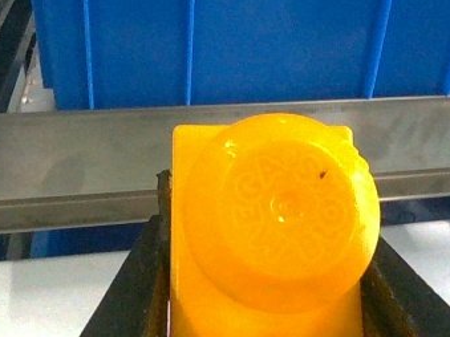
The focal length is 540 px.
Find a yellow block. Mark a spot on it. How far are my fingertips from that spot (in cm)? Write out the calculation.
Where the fingertips would meet: at (253, 237), depth ≈ 10.0 cm
Yellow block: at (276, 214), depth ≈ 7.0 cm
Forward = object depth - fingertip depth = 7.0 - 10.0 = -3.0 cm
Right of the fingertips ≈ 0.0 cm
Down from the fingertips ≈ -1.0 cm
Straight-line distance = √(forward² + right² + down²) = √((-3.0)² + 0.0² + (-1.0)²) = 3.2 cm
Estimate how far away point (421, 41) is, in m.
0.387
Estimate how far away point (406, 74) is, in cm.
39.9
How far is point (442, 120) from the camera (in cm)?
41.6
